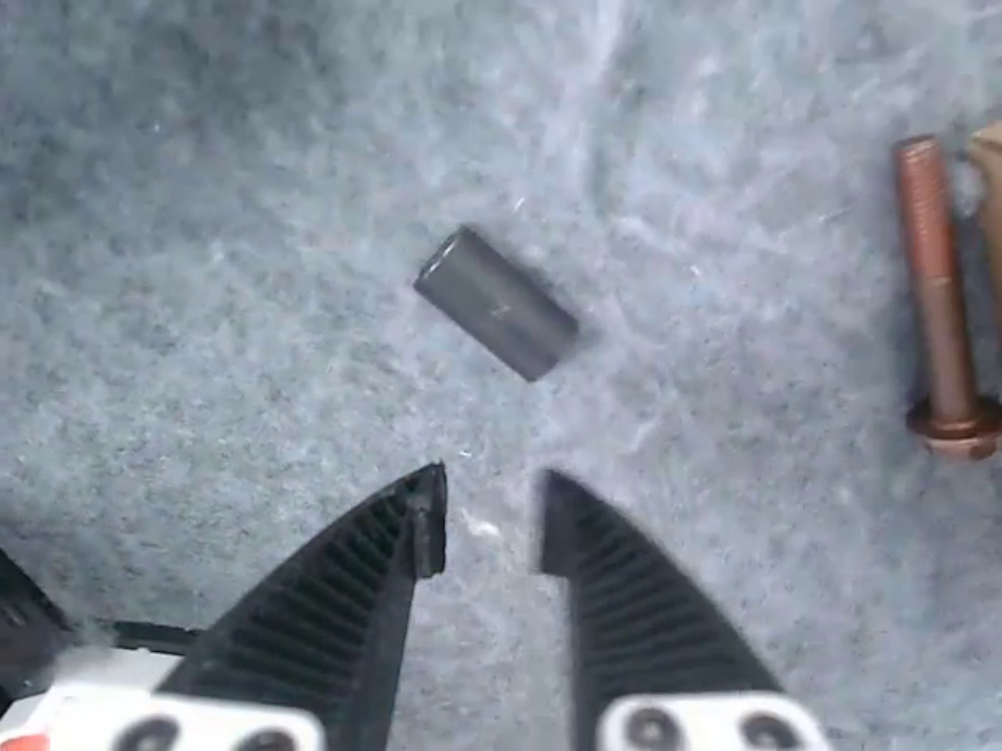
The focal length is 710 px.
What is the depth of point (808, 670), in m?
0.227
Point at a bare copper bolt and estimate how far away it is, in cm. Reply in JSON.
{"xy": [935, 296], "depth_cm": 16.0}
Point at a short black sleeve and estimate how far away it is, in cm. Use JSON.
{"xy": [498, 302], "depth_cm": 16.8}
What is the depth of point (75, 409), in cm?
19.3
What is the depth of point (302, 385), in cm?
18.9
